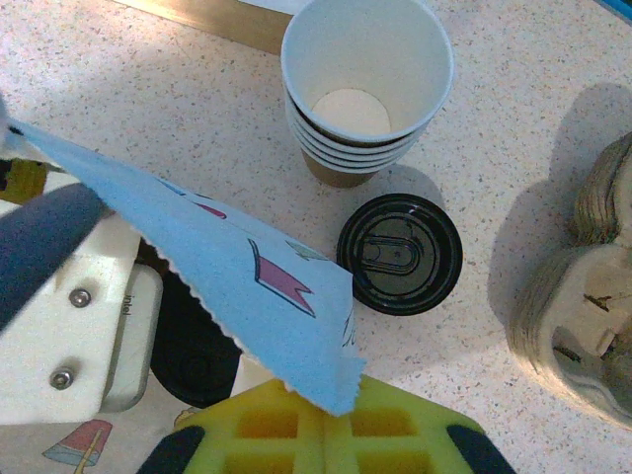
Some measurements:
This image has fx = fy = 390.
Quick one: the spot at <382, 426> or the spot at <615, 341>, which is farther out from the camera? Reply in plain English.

The spot at <615, 341> lies farther out.

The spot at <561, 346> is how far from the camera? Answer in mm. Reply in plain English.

Roughly 281 mm from the viewpoint.

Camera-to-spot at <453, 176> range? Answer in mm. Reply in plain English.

Estimated at 337 mm.

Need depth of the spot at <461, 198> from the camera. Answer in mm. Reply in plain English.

Maybe 334 mm.

